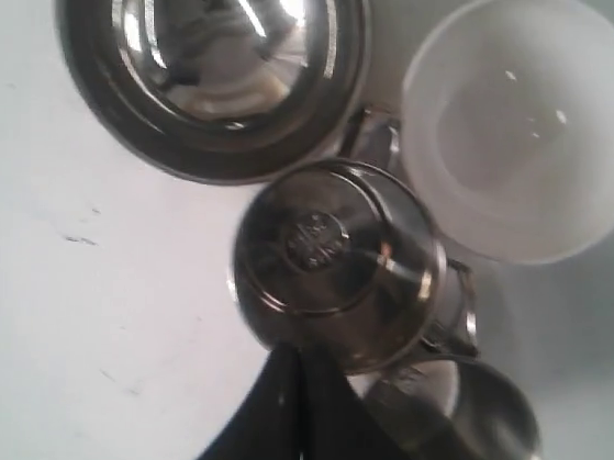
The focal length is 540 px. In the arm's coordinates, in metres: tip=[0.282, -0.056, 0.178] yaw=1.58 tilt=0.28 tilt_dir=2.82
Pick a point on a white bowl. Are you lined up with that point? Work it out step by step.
White bowl: pixel (525, 96)
Where the gripper would land: (265, 270)
Gap right in the picture ≈ 0.136 m
Gap up in the picture ≈ 0.092 m
Picture right, in the arm's axes = (cos(yaw), sin(yaw)) = (cos(1.58), sin(1.58)) = (-0.009, 1.000)
Picture up, in the arm's axes = (-sin(yaw), cos(yaw)) = (-1.000, -0.009)
Move = gap right × picture right + gap up × picture up = 0.136 × (-0.009, 1.000) + 0.092 × (-1.000, -0.009) = (-0.093, 0.135) m
New position = tip + move = (0.282, -0.056) + (-0.093, 0.135) = (0.189, 0.079) m
Length of the move = √((-0.093)² + 0.135²) = 0.164 m
Lined up (within 0.02 m)? 0.164 ≥ 0.02, so no
